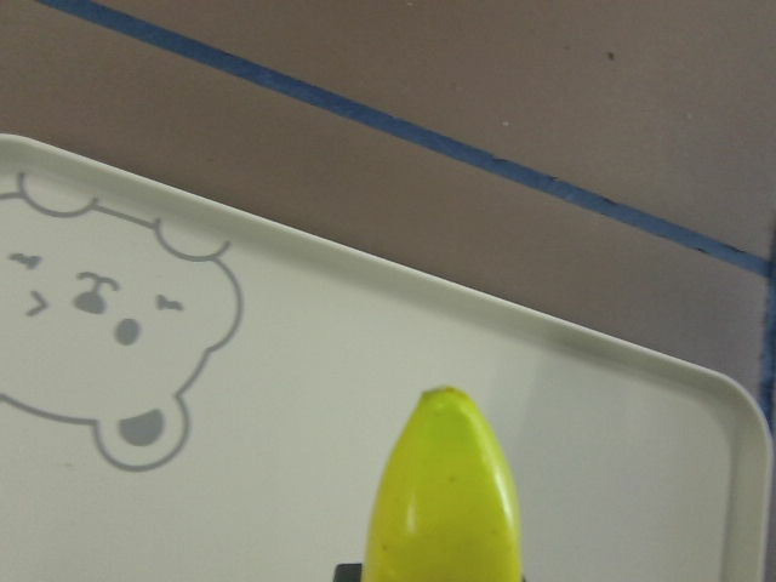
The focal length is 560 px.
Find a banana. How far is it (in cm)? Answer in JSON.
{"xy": [445, 515], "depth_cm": 11.4}
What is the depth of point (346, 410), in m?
0.237
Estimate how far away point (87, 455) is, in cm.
21.3
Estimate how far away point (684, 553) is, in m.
0.256
